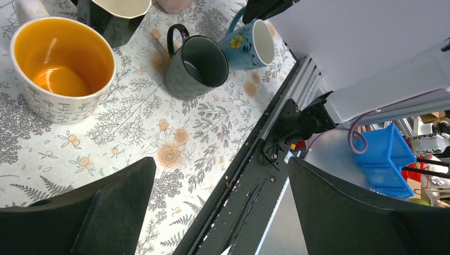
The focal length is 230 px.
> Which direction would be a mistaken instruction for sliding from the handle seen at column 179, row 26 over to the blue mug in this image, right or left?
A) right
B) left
B
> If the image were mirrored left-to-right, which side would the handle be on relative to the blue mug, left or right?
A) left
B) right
B
